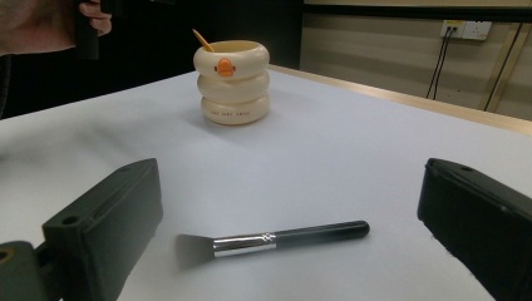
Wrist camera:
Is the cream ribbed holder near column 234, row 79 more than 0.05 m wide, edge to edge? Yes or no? Yes
